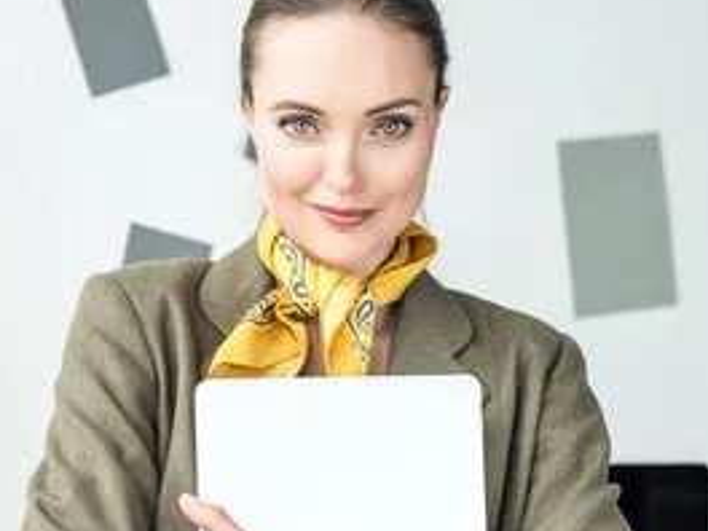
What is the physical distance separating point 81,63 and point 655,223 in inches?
29.5

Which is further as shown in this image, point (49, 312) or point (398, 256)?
point (49, 312)

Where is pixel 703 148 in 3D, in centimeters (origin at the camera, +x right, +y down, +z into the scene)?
(44, -15, 216)

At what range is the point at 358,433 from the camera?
3.62 feet

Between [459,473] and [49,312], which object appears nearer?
[459,473]

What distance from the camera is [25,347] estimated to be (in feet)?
5.86

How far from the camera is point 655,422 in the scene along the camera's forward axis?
209 centimetres

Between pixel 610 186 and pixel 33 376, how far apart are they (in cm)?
76

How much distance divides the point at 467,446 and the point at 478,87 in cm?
99

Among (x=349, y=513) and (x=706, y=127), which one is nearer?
(x=349, y=513)

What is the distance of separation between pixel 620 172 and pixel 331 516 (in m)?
1.11

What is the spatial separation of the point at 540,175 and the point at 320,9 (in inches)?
37.7

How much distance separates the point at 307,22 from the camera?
3.75 ft

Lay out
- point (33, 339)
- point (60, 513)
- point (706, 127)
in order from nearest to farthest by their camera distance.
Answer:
point (60, 513), point (33, 339), point (706, 127)

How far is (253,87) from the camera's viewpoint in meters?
1.17

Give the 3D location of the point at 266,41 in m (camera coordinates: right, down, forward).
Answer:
(-0.06, -0.15, 1.16)

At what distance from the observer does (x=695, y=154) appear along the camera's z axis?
2.16m

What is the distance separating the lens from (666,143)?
7.03ft

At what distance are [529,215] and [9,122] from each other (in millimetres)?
640

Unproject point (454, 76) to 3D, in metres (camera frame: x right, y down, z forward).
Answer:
(0.12, -0.23, 2.04)

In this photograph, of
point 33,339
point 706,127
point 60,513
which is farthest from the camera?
point 706,127

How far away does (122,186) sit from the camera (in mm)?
1848

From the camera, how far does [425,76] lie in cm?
116
